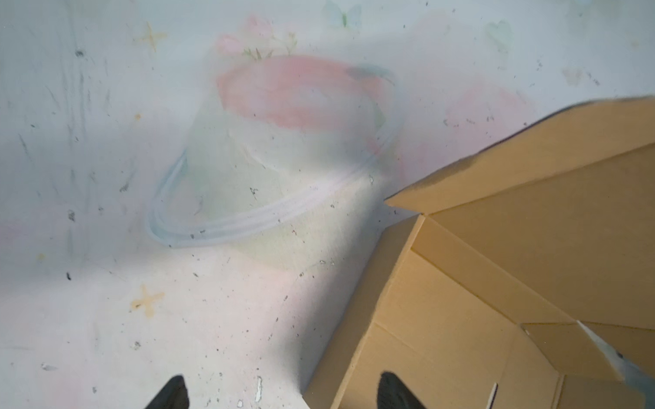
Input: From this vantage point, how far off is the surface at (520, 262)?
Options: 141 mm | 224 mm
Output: 224 mm
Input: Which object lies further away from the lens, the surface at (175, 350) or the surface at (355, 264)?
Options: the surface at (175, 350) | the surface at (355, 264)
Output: the surface at (355, 264)
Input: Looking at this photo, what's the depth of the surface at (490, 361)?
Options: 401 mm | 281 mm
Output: 281 mm
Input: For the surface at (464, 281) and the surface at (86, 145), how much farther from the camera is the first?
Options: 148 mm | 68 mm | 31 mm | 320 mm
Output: 68 mm
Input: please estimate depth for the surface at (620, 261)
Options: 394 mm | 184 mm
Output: 184 mm
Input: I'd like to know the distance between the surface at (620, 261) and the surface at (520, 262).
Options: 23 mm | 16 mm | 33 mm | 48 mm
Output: 48 mm
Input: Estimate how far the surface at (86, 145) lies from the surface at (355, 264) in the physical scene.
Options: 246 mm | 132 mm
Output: 246 mm
